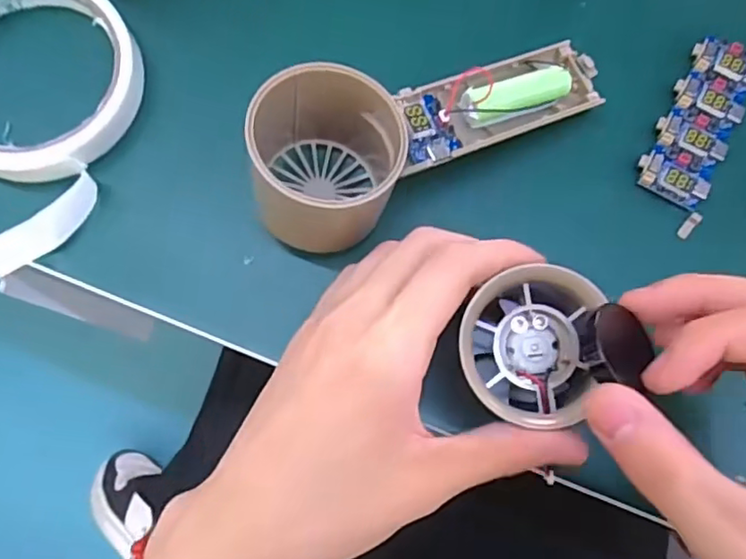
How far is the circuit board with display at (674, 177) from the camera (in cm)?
27.6
